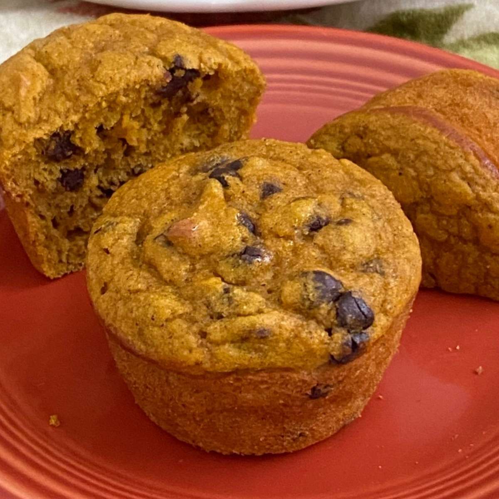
Of the chocolate chip muffin at pixel (254,292) and the chocolate chip at pixel (177,78), the one sitting further away is the chocolate chip.
Of point (195,374) and point (250,105), the one sitting further away is point (250,105).
Of point (373,309) and point (228,51), the one sitting further away is point (228,51).
The chocolate chip muffin at pixel (254,292) and point (373,309) sit about 0.9 in from each other.
The distance of the chocolate chip at pixel (177,78) from point (195,374) is about 3.4 in.
